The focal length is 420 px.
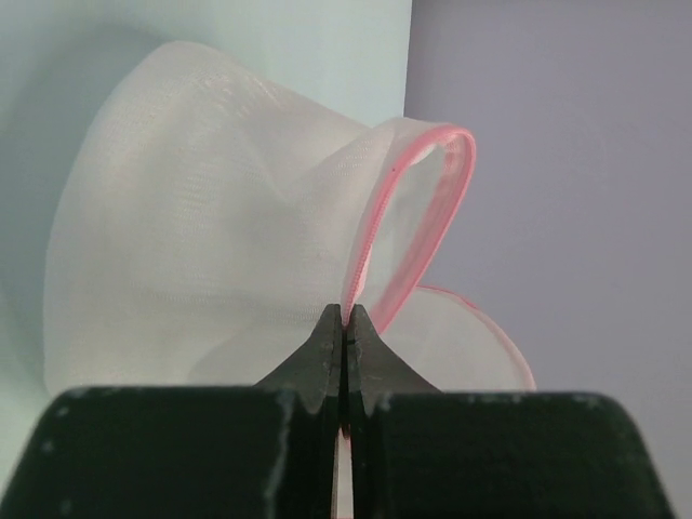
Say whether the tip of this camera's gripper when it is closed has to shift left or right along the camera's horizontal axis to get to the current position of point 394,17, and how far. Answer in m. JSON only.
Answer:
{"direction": "right", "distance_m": 0.054}

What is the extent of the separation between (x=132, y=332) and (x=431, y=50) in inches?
21.75

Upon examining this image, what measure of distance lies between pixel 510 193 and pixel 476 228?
66mm

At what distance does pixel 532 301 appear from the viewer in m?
0.586

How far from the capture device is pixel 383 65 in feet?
1.455

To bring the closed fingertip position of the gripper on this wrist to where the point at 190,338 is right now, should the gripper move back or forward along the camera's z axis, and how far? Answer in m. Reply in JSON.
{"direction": "forward", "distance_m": 0.051}

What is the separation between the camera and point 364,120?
41.2 centimetres

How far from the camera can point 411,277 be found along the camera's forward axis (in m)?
0.238

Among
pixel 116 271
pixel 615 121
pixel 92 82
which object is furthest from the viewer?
pixel 615 121

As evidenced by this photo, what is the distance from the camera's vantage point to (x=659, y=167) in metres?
0.509

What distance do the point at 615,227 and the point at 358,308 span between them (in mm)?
526

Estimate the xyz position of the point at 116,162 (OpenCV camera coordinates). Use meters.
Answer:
(-0.091, -0.038, 0.167)

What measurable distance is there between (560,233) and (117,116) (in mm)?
544

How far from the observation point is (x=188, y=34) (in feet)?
0.596

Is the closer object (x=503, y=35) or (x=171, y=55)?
(x=171, y=55)

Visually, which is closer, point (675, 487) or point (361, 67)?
point (361, 67)

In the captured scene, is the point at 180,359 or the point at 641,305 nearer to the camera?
the point at 180,359

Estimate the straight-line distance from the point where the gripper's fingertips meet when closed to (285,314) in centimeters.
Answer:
8.0

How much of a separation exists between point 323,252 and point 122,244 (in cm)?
9.9

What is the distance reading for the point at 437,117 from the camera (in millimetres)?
592

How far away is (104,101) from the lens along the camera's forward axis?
0.154m

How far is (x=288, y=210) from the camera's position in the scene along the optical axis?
23.1cm

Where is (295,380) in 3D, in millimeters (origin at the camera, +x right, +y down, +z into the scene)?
(-10, 24, 83)

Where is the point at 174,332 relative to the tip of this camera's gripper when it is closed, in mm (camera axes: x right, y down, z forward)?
(-78, 16, 46)

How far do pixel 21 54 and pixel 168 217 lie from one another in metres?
0.080

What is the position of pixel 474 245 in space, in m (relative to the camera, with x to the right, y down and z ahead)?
(0.181, -0.020, 0.602)

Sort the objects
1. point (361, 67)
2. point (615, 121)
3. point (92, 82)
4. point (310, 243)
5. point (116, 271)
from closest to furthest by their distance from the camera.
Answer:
point (92, 82) → point (116, 271) → point (310, 243) → point (361, 67) → point (615, 121)
